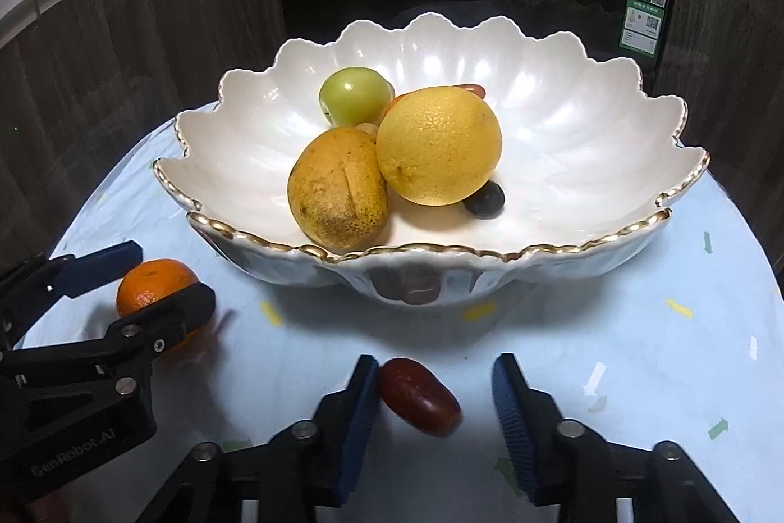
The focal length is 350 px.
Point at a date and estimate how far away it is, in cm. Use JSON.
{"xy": [420, 394], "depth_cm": 10.9}
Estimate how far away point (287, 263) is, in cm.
8.8
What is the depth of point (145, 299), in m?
0.109
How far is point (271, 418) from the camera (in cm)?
11.5
